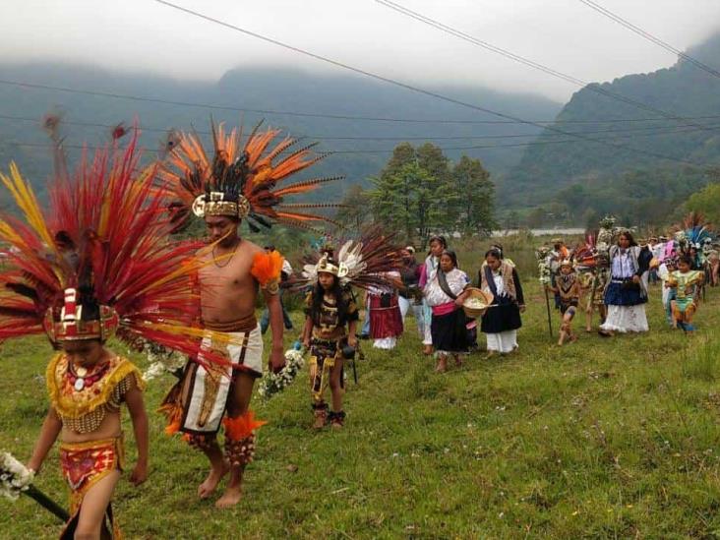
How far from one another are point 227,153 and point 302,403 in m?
3.48

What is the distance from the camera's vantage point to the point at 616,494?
153 inches

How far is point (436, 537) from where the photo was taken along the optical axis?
369 centimetres

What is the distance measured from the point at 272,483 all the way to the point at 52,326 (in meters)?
2.51

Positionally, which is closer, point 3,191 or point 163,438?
point 3,191

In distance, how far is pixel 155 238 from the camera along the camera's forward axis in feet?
11.1

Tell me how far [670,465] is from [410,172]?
3774 cm

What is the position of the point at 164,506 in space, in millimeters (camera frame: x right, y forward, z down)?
(-1502, 4508, 1816)

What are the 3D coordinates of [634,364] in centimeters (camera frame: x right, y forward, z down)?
(357, 762, 123)

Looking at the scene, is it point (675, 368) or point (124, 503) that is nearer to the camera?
point (124, 503)

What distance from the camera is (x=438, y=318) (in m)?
8.80

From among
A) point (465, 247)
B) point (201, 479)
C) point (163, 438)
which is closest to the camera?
point (201, 479)

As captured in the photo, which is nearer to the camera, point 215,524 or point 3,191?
point 3,191

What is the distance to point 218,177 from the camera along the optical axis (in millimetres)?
4547

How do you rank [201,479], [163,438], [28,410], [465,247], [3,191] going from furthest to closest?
[465,247] > [28,410] > [163,438] > [201,479] > [3,191]

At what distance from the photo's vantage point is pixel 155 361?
188 inches

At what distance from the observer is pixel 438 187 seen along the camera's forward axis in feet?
140

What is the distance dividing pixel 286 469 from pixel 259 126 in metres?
3.11

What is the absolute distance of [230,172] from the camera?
4594 mm

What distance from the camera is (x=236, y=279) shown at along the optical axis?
14.5 feet

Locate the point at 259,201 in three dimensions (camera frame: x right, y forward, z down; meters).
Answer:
(-0.85, 4.94, -0.58)

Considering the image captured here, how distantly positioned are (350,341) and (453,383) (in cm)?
192

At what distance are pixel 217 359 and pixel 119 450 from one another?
28.1 inches
